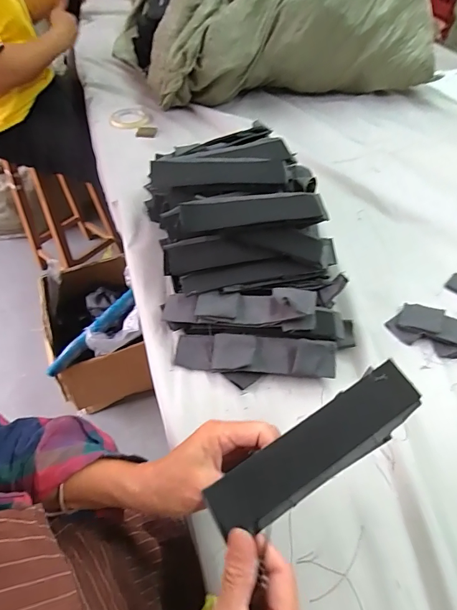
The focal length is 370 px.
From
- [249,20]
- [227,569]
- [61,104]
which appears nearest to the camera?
[227,569]

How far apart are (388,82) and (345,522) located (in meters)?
1.05

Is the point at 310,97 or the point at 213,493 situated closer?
the point at 213,493

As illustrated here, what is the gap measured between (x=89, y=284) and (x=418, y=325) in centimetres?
107.6

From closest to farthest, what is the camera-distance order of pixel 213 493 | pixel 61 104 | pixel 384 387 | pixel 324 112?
pixel 213 493 → pixel 384 387 → pixel 324 112 → pixel 61 104

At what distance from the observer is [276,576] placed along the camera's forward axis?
0.840 ft

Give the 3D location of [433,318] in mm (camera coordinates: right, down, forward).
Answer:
(278, 18, 508)

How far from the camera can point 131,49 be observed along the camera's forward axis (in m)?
1.15

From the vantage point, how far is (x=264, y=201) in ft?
1.61

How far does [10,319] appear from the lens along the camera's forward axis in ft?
4.78

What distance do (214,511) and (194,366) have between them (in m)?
0.22

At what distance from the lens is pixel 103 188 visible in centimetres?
87.7

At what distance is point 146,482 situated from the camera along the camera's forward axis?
296 mm

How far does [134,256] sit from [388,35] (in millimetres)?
849

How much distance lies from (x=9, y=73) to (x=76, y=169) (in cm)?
26.1

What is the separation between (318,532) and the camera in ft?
1.19

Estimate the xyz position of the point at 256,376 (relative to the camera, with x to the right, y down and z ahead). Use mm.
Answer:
(34, 88, 465)

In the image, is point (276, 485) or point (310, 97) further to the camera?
point (310, 97)

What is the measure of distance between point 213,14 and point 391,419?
918 millimetres

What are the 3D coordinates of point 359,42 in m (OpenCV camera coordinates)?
(0.318, -0.635, 0.907)

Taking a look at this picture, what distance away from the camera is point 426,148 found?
84.3cm

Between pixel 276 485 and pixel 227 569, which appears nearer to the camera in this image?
pixel 227 569

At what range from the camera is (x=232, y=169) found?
51.8cm
